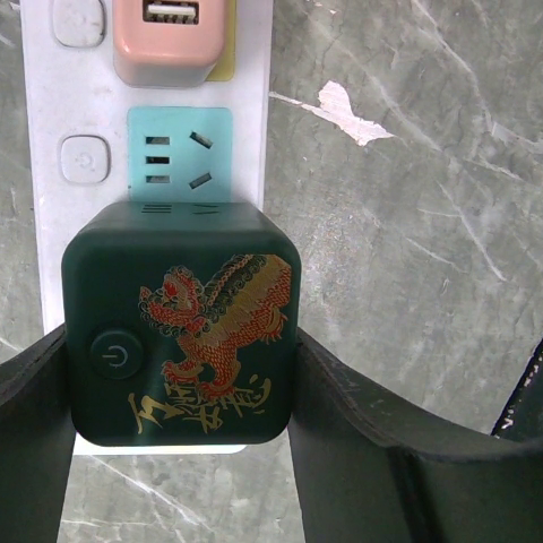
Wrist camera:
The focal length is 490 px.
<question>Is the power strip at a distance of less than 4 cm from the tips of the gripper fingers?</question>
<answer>nope</answer>
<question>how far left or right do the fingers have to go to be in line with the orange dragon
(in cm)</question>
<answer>0.8 cm to the right, roughly.</answer>
